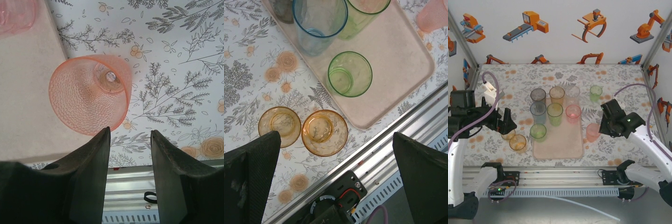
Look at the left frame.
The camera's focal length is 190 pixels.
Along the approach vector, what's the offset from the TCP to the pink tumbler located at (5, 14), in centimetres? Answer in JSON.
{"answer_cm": 11.6}
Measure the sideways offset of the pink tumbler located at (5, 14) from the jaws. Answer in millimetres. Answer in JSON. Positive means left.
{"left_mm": 130}
